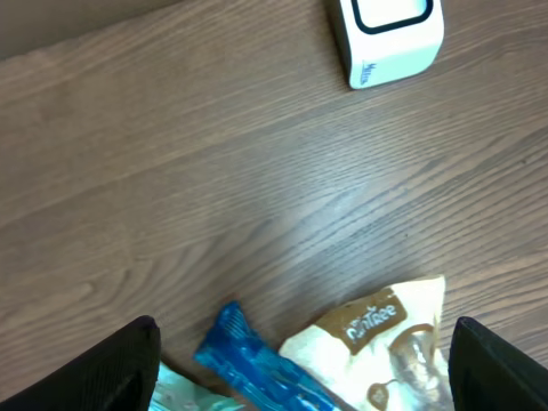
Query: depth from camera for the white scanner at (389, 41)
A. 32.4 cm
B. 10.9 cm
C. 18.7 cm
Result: A
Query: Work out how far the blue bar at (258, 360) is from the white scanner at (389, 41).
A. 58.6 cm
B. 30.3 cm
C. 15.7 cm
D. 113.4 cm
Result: B
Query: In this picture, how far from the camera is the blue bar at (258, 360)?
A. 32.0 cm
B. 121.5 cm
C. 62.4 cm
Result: A
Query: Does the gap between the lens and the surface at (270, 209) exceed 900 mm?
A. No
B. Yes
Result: A
